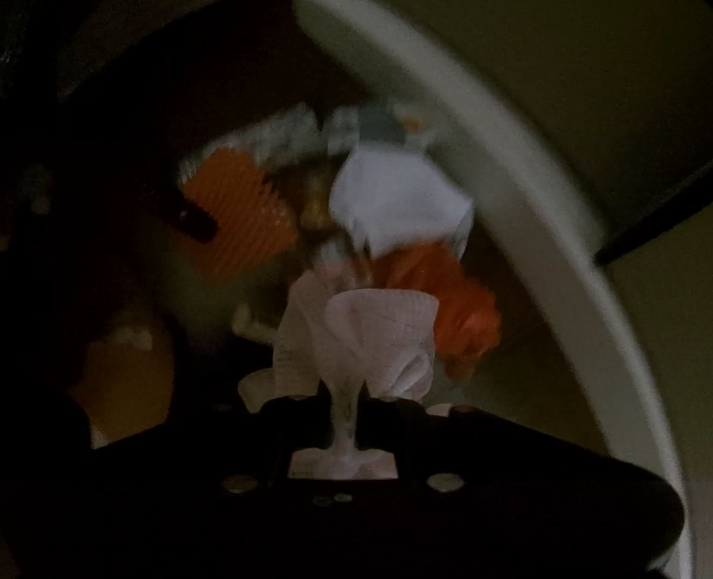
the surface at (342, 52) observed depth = 379 mm
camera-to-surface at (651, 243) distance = 178 mm
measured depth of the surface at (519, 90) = 247 mm
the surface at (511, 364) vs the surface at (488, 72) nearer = the surface at (488, 72)
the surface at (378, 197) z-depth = 306 mm
